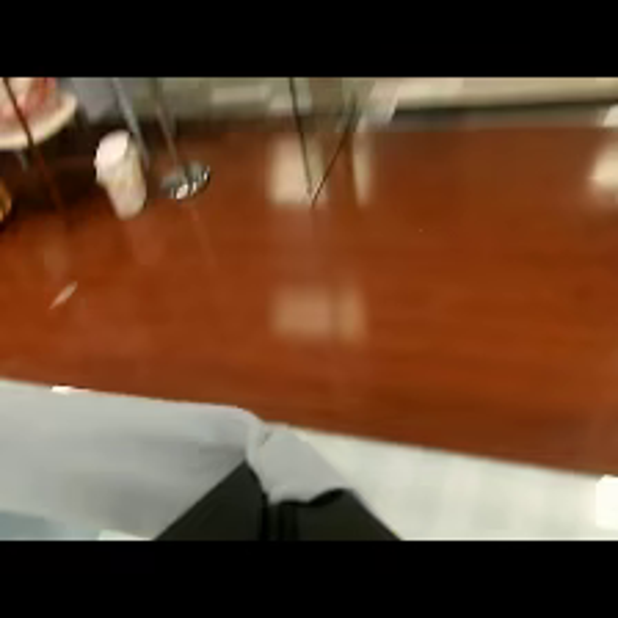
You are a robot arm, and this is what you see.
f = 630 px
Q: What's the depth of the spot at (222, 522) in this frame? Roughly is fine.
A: ~14 cm
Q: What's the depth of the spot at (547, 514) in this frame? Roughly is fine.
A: ~74 cm
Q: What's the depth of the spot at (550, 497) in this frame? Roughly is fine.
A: ~76 cm
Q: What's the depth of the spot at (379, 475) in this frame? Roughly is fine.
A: ~82 cm
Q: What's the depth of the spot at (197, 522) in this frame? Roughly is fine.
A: ~14 cm
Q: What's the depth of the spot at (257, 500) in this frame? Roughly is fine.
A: ~16 cm
